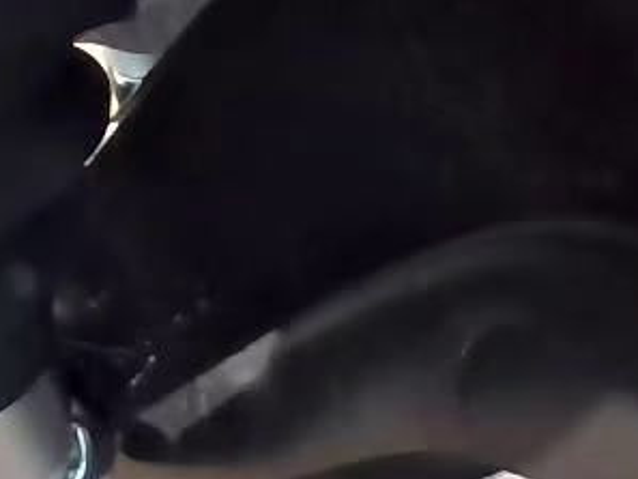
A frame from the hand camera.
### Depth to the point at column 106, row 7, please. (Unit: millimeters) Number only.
72

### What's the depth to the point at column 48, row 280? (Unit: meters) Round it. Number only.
0.09

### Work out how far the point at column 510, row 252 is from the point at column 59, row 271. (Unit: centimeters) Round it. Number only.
7

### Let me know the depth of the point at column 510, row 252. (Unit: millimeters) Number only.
121

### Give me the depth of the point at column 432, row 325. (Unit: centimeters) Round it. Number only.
12

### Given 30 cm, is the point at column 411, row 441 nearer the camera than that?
Yes

